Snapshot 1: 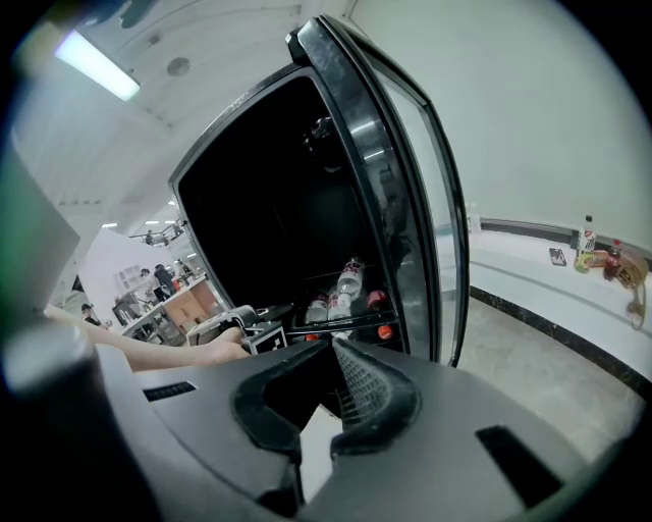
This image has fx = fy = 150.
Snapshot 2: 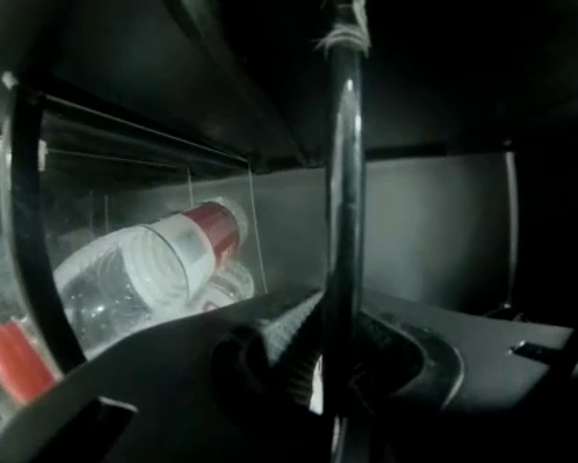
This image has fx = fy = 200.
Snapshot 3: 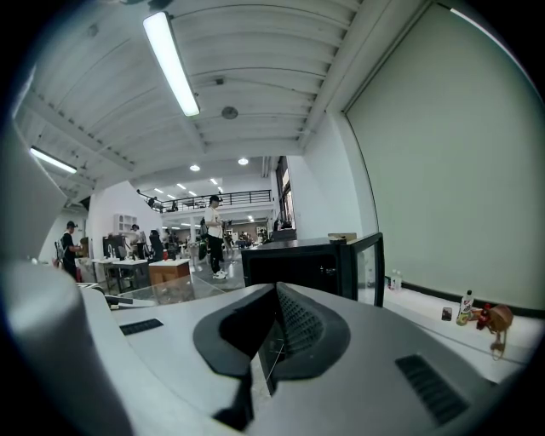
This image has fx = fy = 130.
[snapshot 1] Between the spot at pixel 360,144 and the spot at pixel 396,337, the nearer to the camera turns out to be the spot at pixel 360,144.
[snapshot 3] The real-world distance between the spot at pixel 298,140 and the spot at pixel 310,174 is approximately 88 centimetres.
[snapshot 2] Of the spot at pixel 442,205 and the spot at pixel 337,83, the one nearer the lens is the spot at pixel 337,83.
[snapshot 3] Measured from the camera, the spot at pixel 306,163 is 257 centimetres away.
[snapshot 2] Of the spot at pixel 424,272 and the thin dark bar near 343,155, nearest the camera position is the thin dark bar near 343,155.
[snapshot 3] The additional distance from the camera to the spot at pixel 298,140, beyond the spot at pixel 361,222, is 135 centimetres.
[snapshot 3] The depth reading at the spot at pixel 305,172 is 272 centimetres.
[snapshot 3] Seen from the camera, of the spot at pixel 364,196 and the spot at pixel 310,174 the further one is the spot at pixel 310,174.
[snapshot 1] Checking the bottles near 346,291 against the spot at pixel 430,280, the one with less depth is the spot at pixel 430,280.
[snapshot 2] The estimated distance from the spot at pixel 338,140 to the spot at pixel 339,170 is 1 centimetre.
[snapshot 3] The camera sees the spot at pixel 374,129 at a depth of 105 centimetres.
